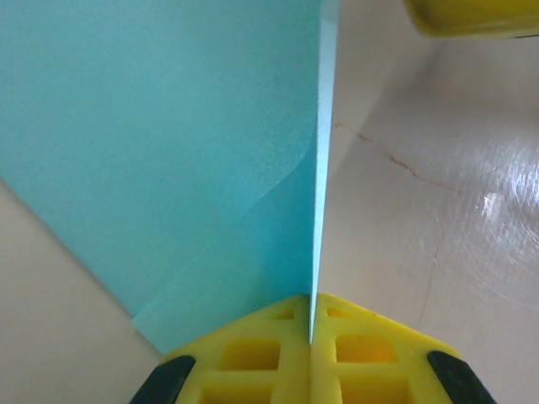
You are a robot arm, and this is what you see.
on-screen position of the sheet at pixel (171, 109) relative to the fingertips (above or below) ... above
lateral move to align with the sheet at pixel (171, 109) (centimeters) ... left by 3.5
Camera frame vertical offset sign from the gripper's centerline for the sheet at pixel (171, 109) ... up
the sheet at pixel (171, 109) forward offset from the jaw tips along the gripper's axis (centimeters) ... 2.3
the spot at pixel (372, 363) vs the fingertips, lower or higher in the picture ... lower
